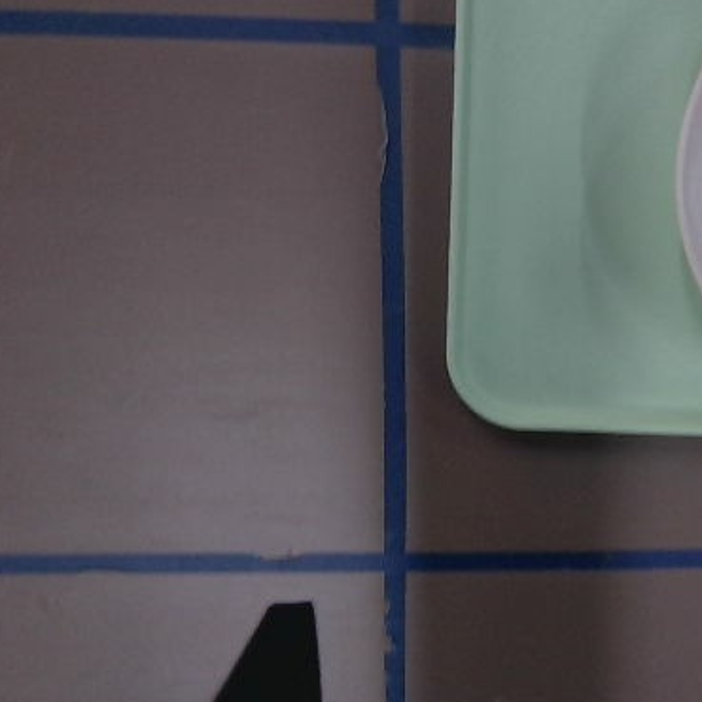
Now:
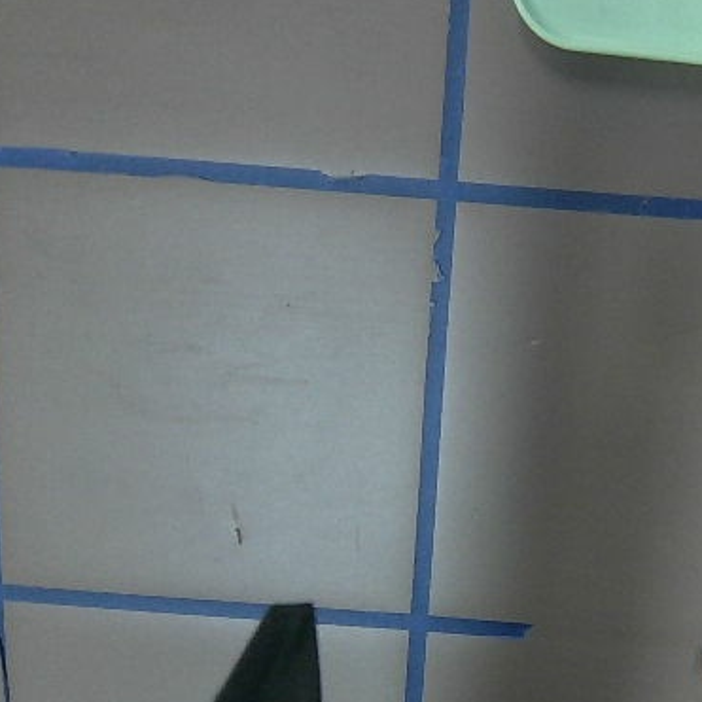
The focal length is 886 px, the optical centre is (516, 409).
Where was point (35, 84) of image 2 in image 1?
out of view
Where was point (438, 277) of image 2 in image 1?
[391, 646]
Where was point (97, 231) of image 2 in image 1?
[8, 634]
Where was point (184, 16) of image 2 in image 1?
[89, 409]
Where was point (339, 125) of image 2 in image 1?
[272, 508]
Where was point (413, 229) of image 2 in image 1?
[360, 603]
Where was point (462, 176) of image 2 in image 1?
[410, 548]
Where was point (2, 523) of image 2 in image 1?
out of view
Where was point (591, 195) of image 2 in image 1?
[549, 556]
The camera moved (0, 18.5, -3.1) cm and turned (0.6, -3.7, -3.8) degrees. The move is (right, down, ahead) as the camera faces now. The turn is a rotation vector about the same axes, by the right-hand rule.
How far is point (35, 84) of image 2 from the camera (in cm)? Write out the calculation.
Match in image 1: out of view, so can't triangulate
Estimated depth ~ 43.8 cm
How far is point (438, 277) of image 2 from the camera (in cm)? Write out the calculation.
Match in image 1: (391, 646)
Lens distortion: small
Without the rotation = (391, 646) rotated by (-0.6, 3.7, 3.8) degrees = (433, 647)
Parallax in y = 647 - 277 = 370 px
Pixels from centre = 647 - 409 = 238 px
Depth = (focal length * move down - pixels from centre * move ahead) / parallax = (886 * 18.5 - 238 * (-3.1)) / 370 = (16391 - (-737.8)) / 370 = 17128.8 / 370 = 46.3 cm
